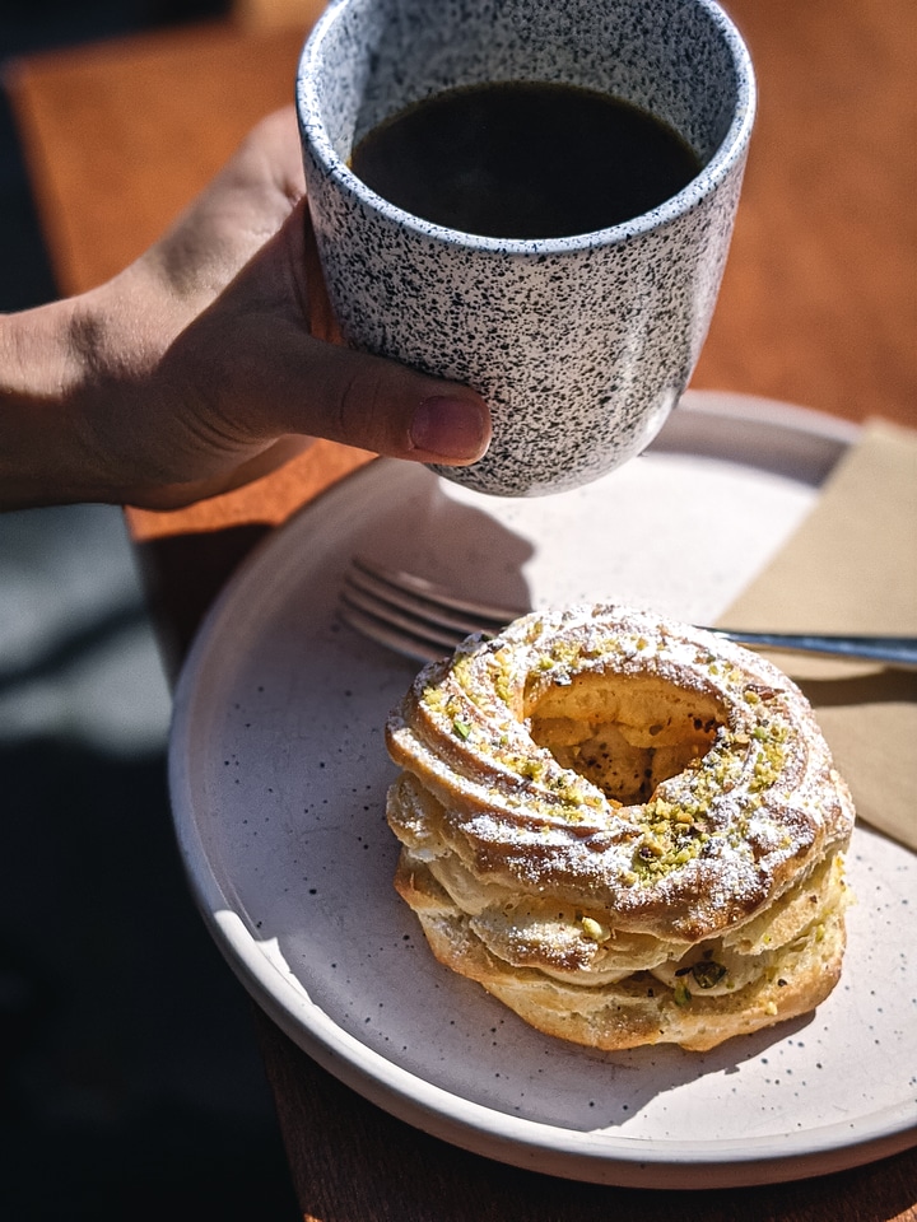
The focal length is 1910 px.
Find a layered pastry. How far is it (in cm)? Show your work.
Pixel: (620, 828)
Opposite edges: (410, 690), (838, 973)
Span in pixels = sqrt((838 - 410)^2 + (973 - 690)^2) = 513 px
Actual span ≈ 9.6 cm
Distance = focal length * actual span / span in pixels = 1910 * 9.6 / 513 = 35.7 cm
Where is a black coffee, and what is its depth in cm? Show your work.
Pixel: (525, 161)
Opposite edges: (352, 158), (698, 163)
Span in pixels = sqrt((698 - 352)^2 + (163 - 158)^2) = 346 px
Actual span ≈ 6.8 cm
Distance = focal length * actual span / span in pixels = 1910 * 6.8 / 346 = 37.5 cm
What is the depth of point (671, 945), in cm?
34.7
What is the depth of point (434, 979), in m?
0.369
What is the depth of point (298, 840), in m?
0.388
